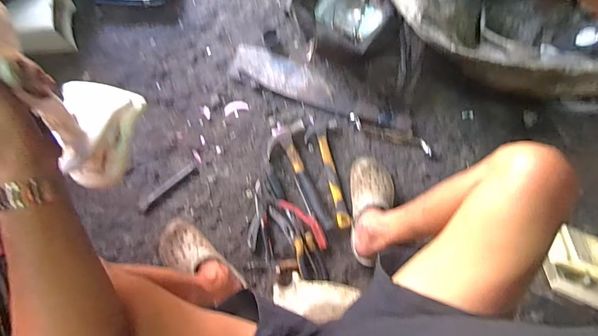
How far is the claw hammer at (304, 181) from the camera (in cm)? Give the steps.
Edge pixels: (293, 123), (326, 230)
Real span across the line of sight: about 29.7 cm
Span in pixels = sqrt((326 - 293)^2 + (230 - 123)^2) = 112 px
Focal length: about 340 px
Depth = focal length * real span / span in pixels = 340 * 29.7 / 112 = 90.2 cm
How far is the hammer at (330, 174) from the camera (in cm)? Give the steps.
Edge pixels: (325, 121), (338, 228)
Real span across the line of sight: about 28.8 cm
Span in pixels = sqrt((338 - 325)^2 + (228 - 121)^2) = 108 px
Depth = focal length * real span / span in pixels = 340 * 28.8 / 108 = 90.7 cm
